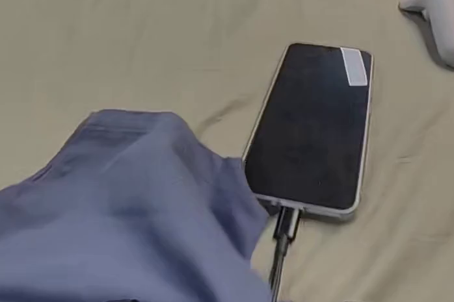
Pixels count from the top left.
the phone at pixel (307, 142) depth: 22.7 centimetres.
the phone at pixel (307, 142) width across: 7.2 centimetres.
